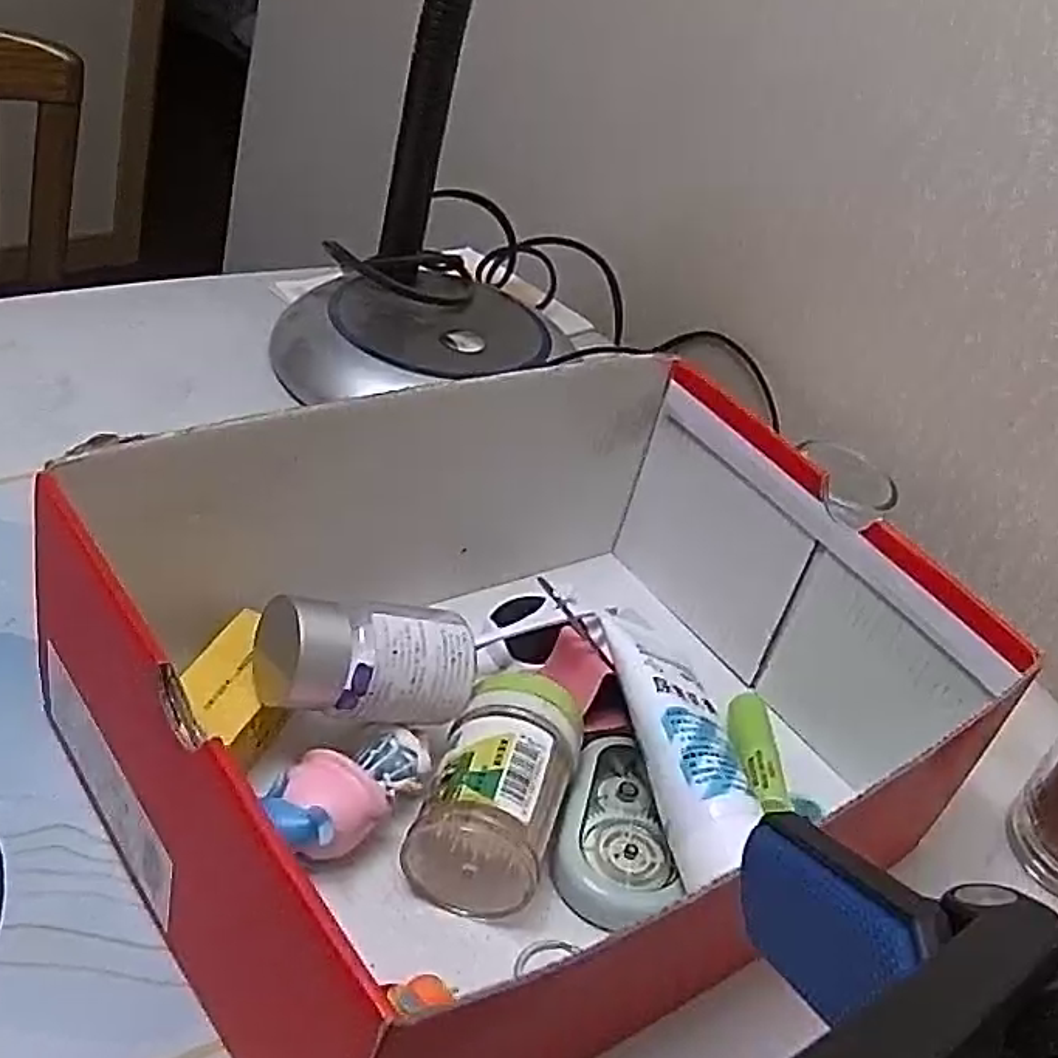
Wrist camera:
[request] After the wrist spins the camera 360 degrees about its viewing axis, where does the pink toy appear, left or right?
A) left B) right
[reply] A) left
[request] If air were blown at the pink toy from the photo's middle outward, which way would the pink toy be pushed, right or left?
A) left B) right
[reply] A) left
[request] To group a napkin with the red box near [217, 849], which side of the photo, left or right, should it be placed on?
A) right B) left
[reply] B) left
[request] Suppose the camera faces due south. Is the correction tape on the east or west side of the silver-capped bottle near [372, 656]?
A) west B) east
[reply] A) west
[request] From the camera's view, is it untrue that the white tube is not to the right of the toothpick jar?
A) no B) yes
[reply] B) yes
